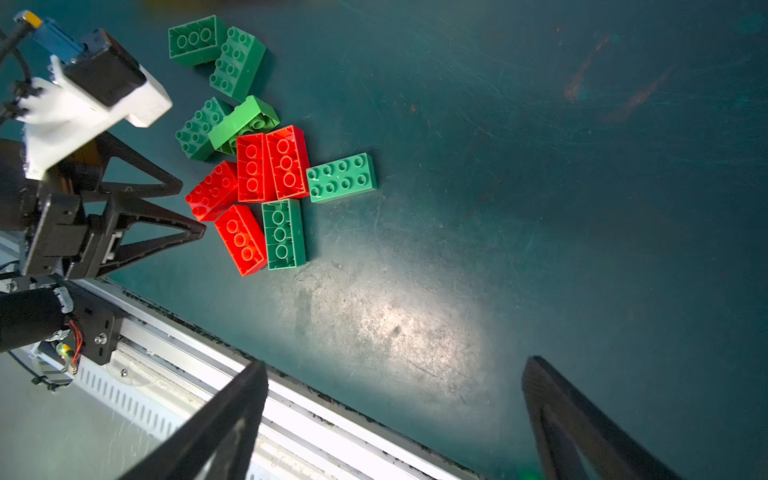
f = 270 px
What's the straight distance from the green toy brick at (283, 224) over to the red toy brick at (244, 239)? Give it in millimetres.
Somewhere around 45 millimeters.
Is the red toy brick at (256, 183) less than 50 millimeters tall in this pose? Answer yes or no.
Yes.
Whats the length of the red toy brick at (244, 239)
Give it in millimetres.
Approximately 68 millimeters.
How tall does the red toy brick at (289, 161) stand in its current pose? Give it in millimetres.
I'd say 22 millimeters.
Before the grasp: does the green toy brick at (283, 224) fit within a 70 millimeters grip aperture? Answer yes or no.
Yes.
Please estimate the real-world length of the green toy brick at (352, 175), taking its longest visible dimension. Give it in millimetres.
About 66 millimeters, I think.
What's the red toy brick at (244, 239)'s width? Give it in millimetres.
roughly 41 millimeters
